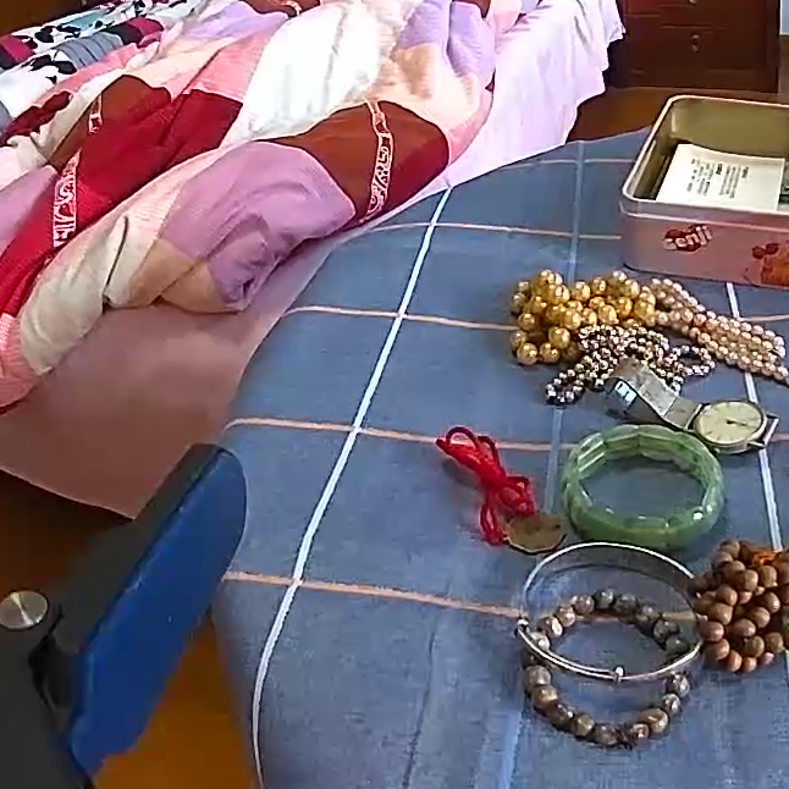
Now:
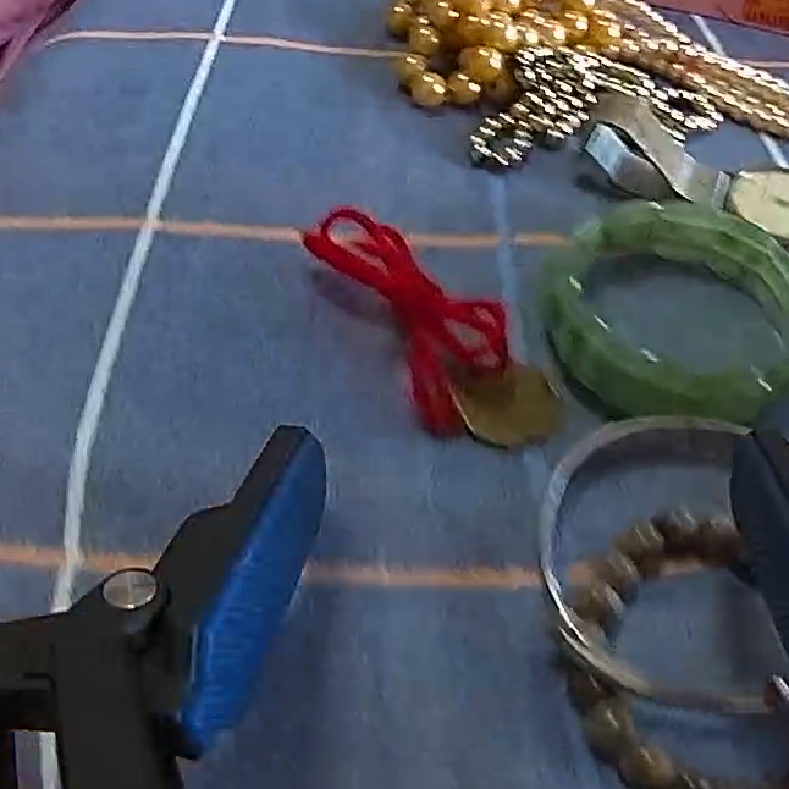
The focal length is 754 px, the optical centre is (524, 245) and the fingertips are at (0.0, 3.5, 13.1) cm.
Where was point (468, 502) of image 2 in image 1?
[501, 579]
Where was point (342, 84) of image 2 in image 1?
[476, 348]
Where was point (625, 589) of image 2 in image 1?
[568, 624]
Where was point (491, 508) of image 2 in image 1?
[510, 581]
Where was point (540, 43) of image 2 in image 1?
[597, 322]
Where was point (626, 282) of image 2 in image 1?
[622, 470]
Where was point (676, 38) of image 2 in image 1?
[695, 309]
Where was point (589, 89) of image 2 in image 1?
[623, 352]
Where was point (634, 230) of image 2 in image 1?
[624, 442]
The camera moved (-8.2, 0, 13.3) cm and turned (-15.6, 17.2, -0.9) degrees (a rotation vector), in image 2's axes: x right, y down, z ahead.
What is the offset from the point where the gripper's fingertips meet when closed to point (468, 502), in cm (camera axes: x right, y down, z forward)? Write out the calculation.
In image 1: (501, 579)
Lens distortion: large, but it mostly cancels out here
Without the rotation = (501, 579) rotated by (15.6, -17.2, 0.9) degrees = (272, 363)
Parallax in x = 272 - 468 = -196 px
Pixels from centre = 272 - 524 = -252 px
Depth = (focal length × move right - pixels from centre × move ahead) / parallax = (754 × (-8.2) - (-252) × 13.3) / (-196) = (-6182.8 - (-3351.6)) / (-196) = -2831.2 / (-196) = 14.4 cm
Right of the camera ≈ -1.1 cm
Down from the camera ≈ 5.1 cm
Offset = (right, down, depth) - fingertips = (-1.1, 5.1, 14.4) - (0.0, 3.5, 13.1) = (-1.1, 1.6, 1.3) cm
Between the fingers? no
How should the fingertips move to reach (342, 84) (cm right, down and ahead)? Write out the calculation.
In image 1: (476, 348)
Lens distortion: small
Without the rotation = (476, 348) rotated by (15.6, -17.2, 0.9) degrees = (235, 137)
Parallax in x = 235 - 342 = -107 px
Pixels from centre = 235 - 524 = -289 px
Depth = (focal length × move right - pixels from centre × move ahead) / parallax = (754 × (-8.2) - (-289) × 13.3) / (-107) = (-6182.8 - (-3843.7)) / (-107) = -2339.1 / (-107) = 21.9 cm
Right of the camera ≈ -5.5 cm
Down from the camera ≈ -4.8 cm
Offset = (right, down, depth) - fingertips = (-5.5, -4.8, 21.9) - (0.0, 3.5, 13.1) = (-5.5, -8.3, 8.8) cm
Between the fingers? no
